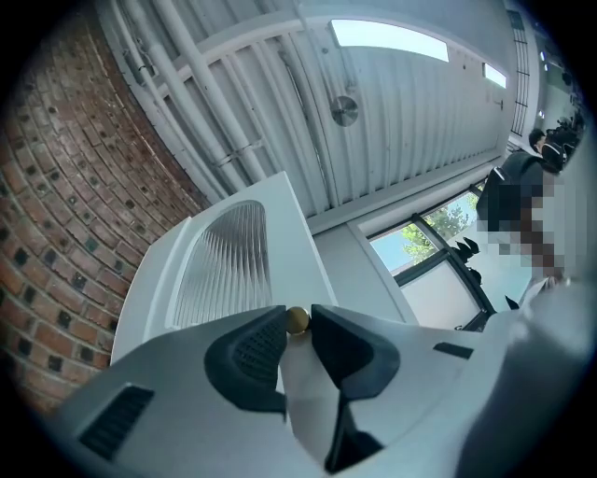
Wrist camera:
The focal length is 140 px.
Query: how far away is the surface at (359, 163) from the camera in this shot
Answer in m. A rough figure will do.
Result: Approx. 1.55 meters
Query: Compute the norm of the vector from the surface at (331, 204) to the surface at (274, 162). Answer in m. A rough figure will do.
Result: Approx. 0.97 meters
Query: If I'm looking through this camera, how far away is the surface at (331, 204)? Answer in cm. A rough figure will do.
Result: Approx. 195 centimeters
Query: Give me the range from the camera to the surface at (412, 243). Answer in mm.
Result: Approx. 1830 millimeters
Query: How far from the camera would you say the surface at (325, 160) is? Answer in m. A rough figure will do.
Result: Approx. 1.45 meters
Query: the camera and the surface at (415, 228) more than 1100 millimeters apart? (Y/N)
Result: Y
